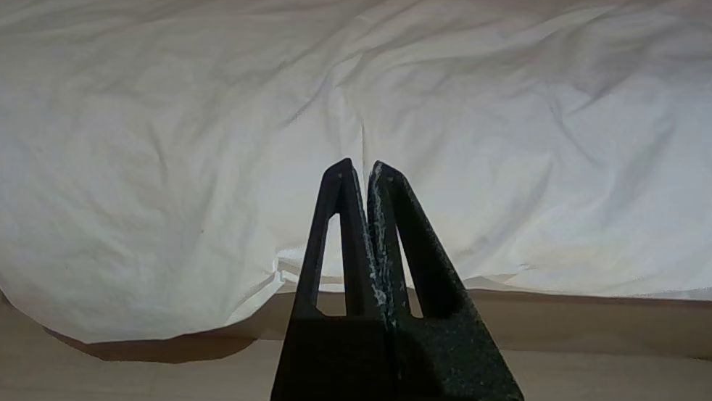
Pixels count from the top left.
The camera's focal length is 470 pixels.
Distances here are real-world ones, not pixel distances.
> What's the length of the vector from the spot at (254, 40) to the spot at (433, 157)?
~0.273 meters
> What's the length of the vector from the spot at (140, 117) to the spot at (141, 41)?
~0.124 meters
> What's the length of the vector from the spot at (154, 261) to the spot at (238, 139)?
~0.193 meters
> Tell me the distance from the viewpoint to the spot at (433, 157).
It's about 0.516 meters away.
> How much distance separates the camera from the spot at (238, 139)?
Maybe 0.516 meters.
